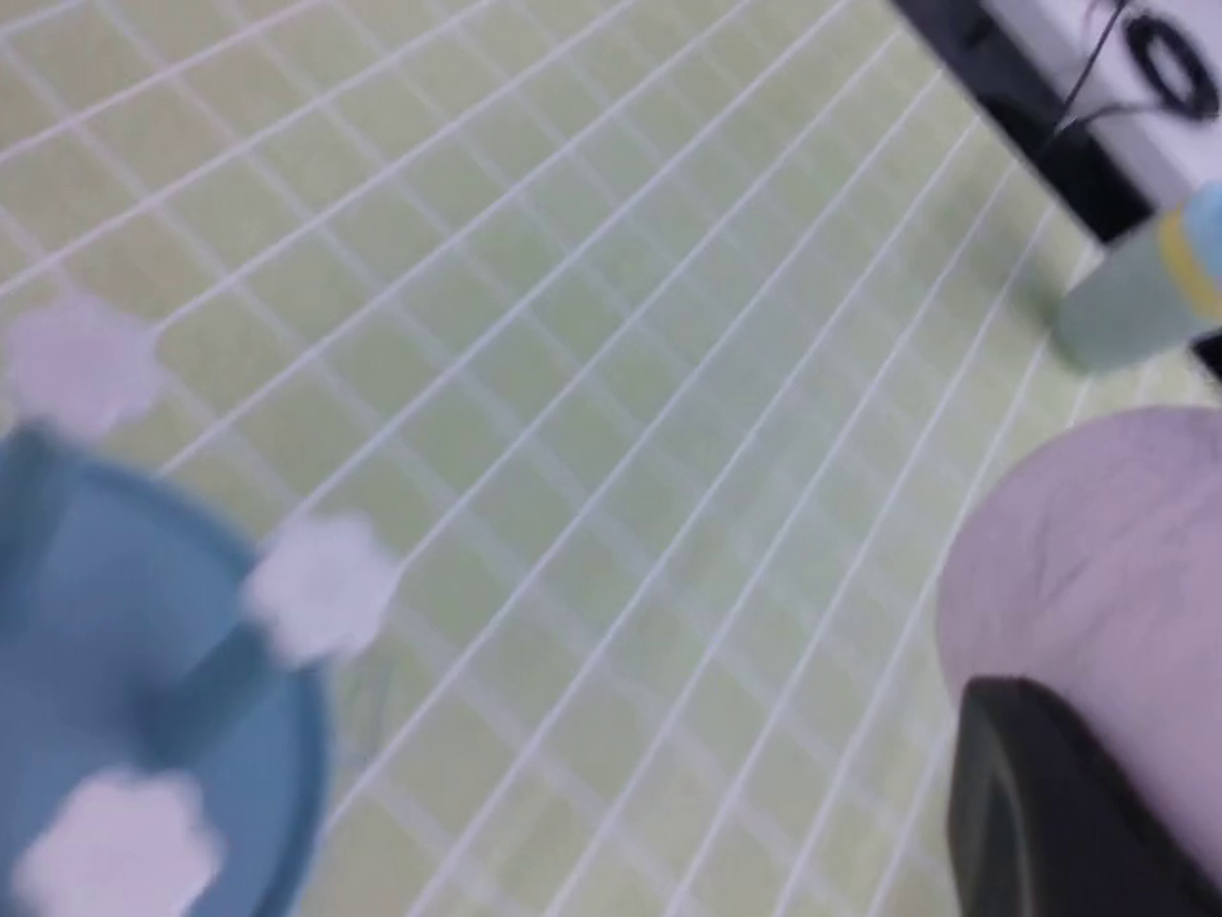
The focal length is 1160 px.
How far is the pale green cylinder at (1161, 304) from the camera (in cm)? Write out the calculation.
Real size ≈ 6.9 cm
Edges: (1124, 236), (1182, 343)
Apparent size = sqrt((1182 - 1124)^2 + (343 - 236)^2) = 122 px
Distance = focal length * real size / apparent size = 1160 * 6.9 / 122 = 65.6 cm
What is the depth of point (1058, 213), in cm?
76.3
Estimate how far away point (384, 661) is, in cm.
36.5
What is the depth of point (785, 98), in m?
0.644
